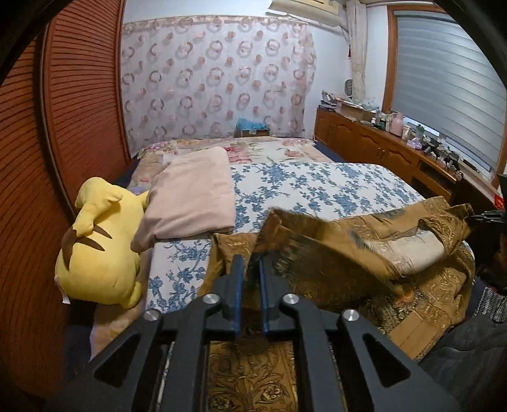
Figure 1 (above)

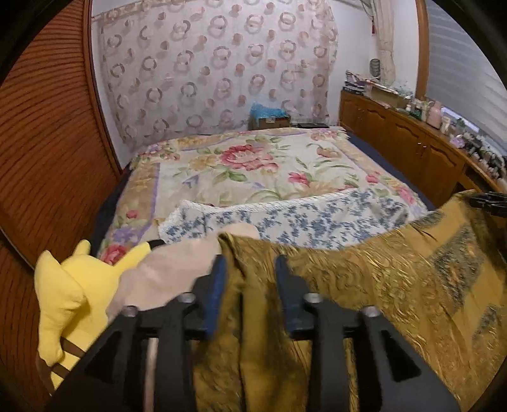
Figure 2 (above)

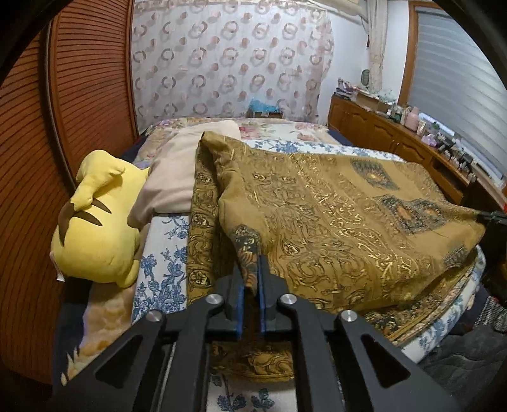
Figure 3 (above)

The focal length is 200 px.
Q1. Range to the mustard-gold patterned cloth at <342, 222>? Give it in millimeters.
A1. Its depth is about 231 millimeters.

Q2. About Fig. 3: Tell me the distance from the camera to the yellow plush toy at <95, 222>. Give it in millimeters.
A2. Estimated at 317 millimeters.

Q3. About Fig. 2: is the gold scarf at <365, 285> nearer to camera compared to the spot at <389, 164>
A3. Yes.

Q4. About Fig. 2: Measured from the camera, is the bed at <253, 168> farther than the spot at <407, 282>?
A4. Yes.

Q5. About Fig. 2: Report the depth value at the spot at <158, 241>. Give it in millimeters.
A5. The depth is 469 millimeters.

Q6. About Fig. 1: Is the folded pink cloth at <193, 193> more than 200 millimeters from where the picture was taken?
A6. Yes.

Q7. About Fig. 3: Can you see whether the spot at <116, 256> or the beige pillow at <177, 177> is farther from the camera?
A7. The spot at <116, 256> is more distant.

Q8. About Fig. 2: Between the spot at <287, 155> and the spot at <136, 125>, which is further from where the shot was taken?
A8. The spot at <136, 125>, by depth.

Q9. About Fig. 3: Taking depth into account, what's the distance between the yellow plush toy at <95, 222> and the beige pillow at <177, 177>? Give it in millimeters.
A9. It's about 251 millimeters.

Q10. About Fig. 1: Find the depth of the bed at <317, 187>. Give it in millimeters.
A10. The bed at <317, 187> sits about 405 millimeters away.

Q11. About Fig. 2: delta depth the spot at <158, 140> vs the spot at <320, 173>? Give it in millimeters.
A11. By about 822 millimeters.

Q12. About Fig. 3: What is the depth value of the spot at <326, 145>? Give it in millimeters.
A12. 454 millimeters from the camera.

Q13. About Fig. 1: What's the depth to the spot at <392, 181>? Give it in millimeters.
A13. Close to 470 millimeters.

